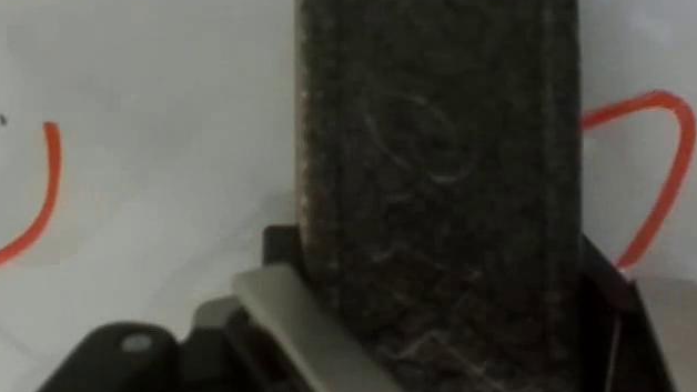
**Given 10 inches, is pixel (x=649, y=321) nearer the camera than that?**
Yes.

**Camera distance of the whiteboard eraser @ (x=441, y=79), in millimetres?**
The whiteboard eraser @ (x=441, y=79) sits about 141 millimetres away.

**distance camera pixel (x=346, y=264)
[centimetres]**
14.1 centimetres or so.

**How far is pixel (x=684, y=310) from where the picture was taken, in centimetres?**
13.0 centimetres, roughly.

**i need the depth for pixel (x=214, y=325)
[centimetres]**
The depth is 13.6 centimetres.

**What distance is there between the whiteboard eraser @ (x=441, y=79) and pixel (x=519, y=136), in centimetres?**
They're about 1.7 centimetres apart.

